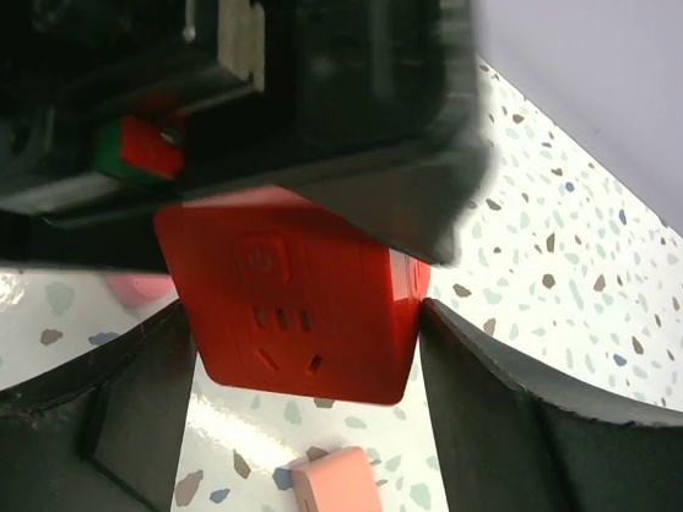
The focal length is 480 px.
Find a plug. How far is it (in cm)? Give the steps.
Pixel: (334, 490)
Endpoints: (299, 504), (375, 482)
Size in the image = √((375 - 299)² + (504 - 482)²) = 79 px
True size ≈ 4.7 cm
Depth = focal length · true size / size in the image = 480 · 4.7 / 79 = 28.6 cm
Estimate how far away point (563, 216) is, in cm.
51.2
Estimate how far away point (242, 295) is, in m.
0.120
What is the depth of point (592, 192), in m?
0.553
